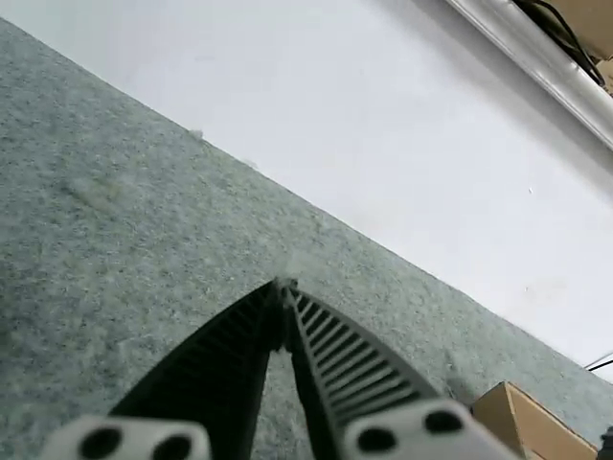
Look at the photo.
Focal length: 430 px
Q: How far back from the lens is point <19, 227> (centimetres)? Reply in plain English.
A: It's about 24.6 cm away.
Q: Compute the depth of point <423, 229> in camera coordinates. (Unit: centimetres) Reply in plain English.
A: I'd estimate 51.6 cm.
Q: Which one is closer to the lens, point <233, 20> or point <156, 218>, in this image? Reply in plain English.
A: The nearer one is point <156, 218>.
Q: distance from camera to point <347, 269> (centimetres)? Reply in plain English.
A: Its depth is about 43.3 cm.
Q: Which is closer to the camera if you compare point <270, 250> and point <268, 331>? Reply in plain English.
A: Looks like point <268, 331>.
